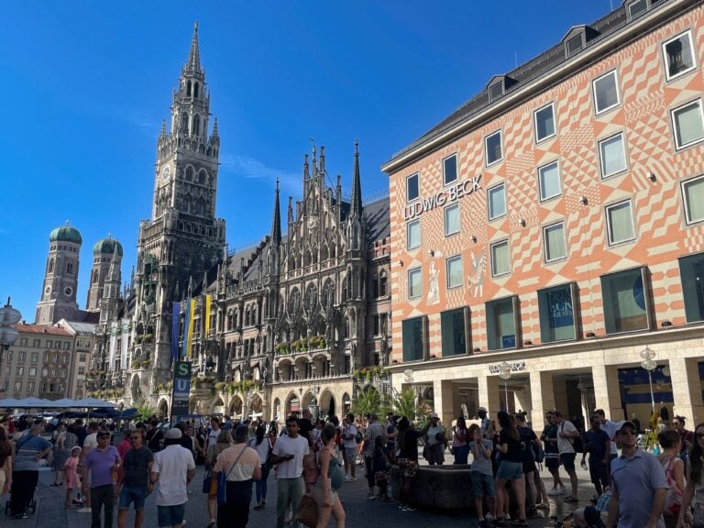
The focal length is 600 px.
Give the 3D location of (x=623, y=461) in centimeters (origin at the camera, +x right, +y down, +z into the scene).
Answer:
(282, 205, 622)

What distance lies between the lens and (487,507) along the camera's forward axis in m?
11.9

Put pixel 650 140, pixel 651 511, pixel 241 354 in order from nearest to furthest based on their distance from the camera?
pixel 651 511
pixel 650 140
pixel 241 354

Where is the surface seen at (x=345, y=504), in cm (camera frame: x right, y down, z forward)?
(-16, 556, 1387)

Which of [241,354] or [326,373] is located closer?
[326,373]

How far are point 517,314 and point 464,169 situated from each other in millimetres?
8826

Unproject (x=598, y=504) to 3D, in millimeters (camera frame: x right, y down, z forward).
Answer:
(3324, 3249, 8102)

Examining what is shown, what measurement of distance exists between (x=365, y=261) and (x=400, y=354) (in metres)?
17.0

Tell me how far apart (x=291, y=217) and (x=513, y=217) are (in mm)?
33389

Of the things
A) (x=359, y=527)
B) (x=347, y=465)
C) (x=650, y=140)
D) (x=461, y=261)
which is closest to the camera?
(x=359, y=527)

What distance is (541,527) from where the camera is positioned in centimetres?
1063

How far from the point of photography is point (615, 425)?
13383 millimetres

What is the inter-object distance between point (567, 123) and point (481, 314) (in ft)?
32.4

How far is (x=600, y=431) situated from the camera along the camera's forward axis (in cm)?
1184

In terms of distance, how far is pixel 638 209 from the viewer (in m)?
24.1

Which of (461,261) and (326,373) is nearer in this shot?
(461,261)

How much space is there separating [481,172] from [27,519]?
2520 centimetres

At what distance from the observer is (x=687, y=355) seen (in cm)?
2172

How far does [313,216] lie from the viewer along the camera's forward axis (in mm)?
57125

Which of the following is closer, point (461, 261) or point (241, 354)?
point (461, 261)

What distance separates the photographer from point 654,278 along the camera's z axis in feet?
76.1

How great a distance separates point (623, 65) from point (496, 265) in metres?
10.4

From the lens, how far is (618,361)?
2388 cm
